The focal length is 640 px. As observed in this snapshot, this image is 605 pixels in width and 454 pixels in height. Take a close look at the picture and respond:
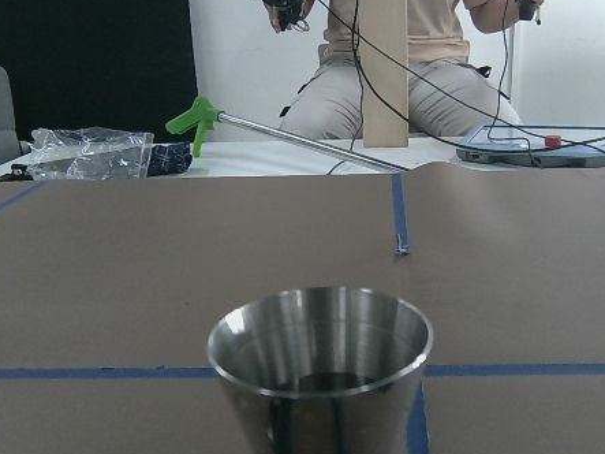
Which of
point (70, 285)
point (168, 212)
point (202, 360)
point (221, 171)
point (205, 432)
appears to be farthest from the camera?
point (221, 171)

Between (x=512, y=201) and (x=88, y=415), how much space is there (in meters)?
0.417

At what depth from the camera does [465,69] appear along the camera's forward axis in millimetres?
1600

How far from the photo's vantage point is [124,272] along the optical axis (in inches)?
19.13

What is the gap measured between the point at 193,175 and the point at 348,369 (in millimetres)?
1045

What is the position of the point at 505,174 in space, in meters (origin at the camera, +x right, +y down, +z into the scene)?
(0.222, -0.057, 0.677)

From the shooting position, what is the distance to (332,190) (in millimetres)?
653

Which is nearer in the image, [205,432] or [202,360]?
[205,432]

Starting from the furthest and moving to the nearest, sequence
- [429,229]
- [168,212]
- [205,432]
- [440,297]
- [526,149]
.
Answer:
[526,149]
[168,212]
[429,229]
[440,297]
[205,432]

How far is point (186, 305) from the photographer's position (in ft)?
1.394

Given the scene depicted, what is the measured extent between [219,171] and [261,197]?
54.9cm

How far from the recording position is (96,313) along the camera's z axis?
1.391 feet

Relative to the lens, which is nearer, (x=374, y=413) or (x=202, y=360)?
(x=374, y=413)

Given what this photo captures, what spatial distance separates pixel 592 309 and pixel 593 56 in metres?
2.382

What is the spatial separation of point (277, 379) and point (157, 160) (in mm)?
1050

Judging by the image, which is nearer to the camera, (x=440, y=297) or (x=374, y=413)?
(x=374, y=413)

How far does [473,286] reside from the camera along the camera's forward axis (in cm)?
41.9

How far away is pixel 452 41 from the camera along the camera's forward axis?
1.700 meters

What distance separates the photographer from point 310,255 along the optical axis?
1.615 ft

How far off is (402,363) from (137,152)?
3.145 ft

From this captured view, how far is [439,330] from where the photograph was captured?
36.8 centimetres

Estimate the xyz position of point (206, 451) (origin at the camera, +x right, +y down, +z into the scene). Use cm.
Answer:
(-4.2, 9.9, 28.4)

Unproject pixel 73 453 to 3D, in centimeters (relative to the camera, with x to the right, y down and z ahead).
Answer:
(-10.2, 10.1, 29.2)
